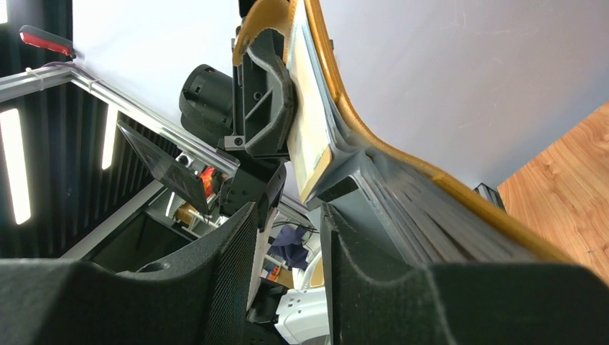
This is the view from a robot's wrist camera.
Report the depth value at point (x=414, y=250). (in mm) 85
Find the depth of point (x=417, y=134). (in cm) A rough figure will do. 60
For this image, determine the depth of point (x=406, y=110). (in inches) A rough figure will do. 23
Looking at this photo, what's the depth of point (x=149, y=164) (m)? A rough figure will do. 0.76
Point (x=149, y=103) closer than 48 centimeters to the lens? No.
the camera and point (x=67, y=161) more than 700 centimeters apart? No.
